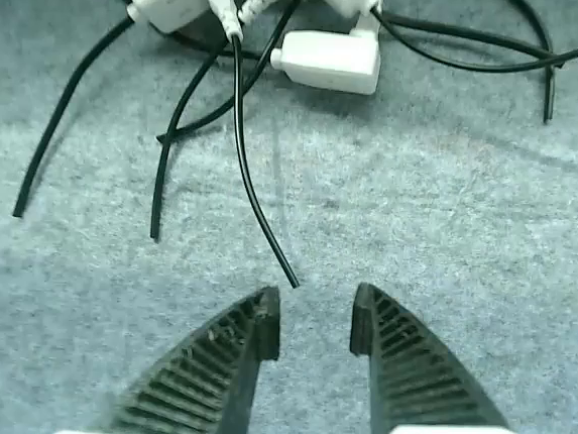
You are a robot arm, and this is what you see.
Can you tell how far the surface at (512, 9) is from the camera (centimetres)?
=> It's roughly 24.4 cm from the lens.
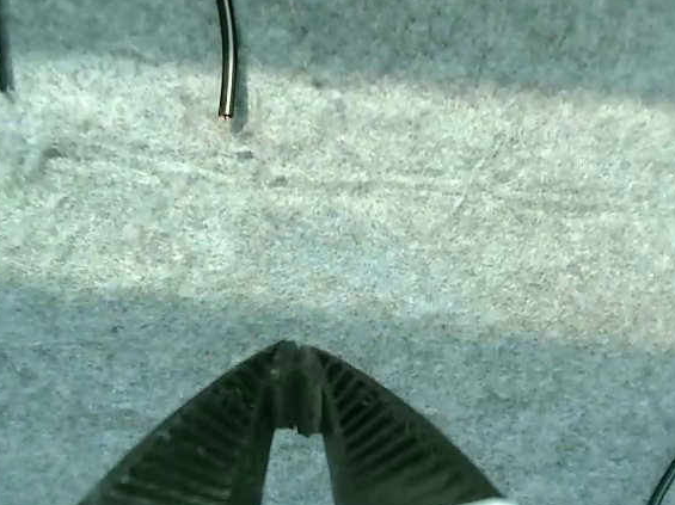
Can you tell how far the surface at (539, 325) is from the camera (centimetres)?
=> It's roughly 19.2 cm from the lens.
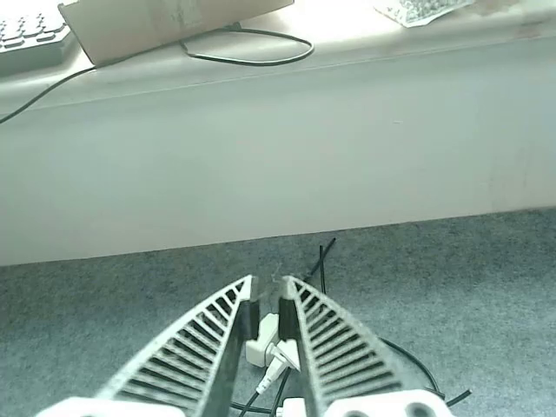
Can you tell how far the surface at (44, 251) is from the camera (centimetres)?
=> It's roughly 53.3 cm from the lens.
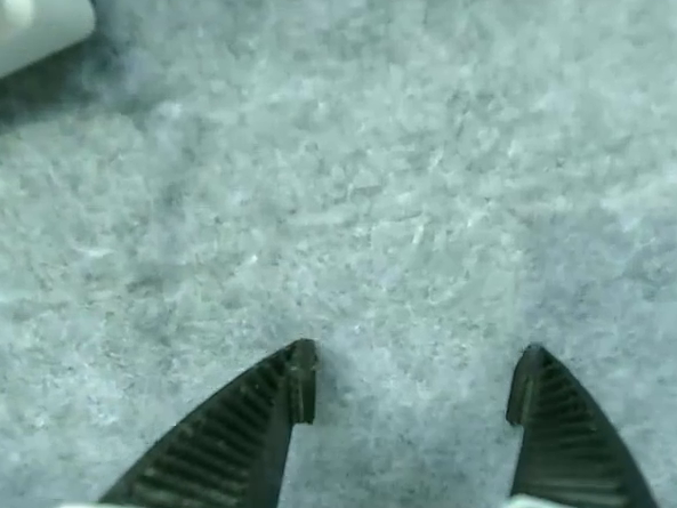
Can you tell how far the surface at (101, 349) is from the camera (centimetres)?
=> It's roughly 12.2 cm from the lens.
